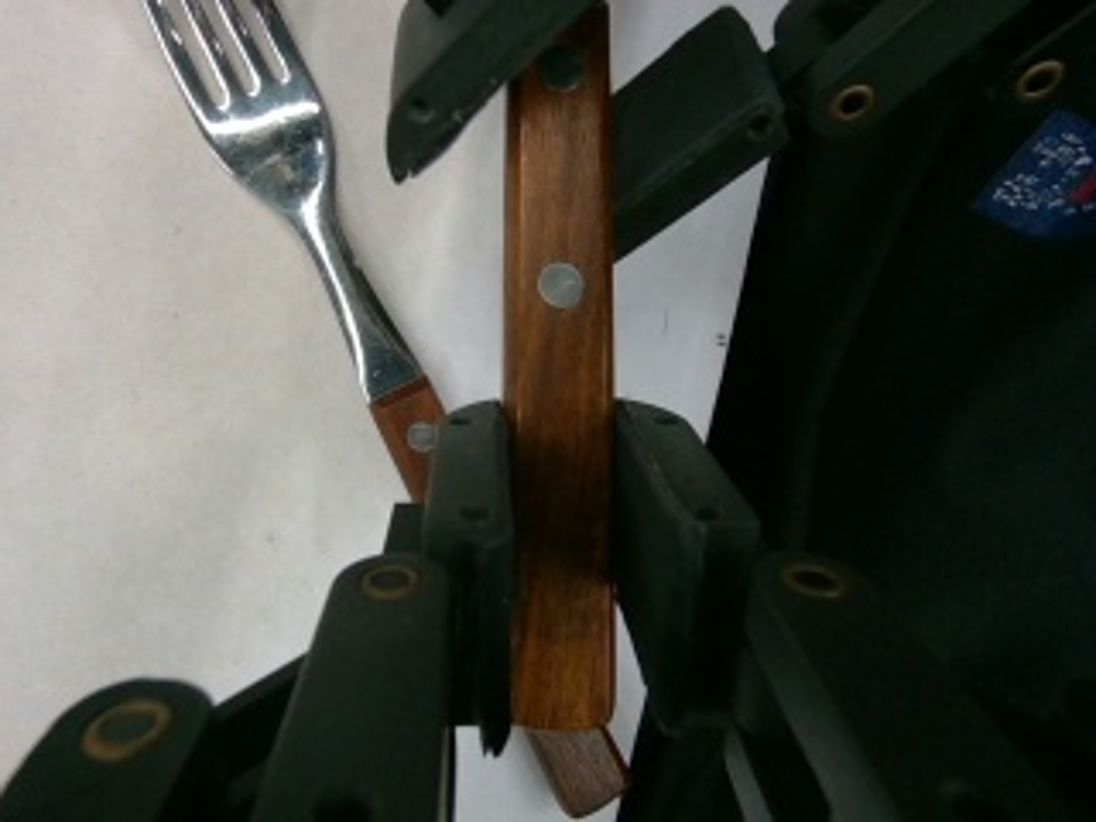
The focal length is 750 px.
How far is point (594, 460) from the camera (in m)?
0.09
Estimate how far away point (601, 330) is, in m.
0.09
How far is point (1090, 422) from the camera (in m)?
0.20
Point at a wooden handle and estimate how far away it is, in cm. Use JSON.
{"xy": [559, 166], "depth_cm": 8.4}
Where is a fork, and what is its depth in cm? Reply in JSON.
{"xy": [262, 118], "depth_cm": 14.8}
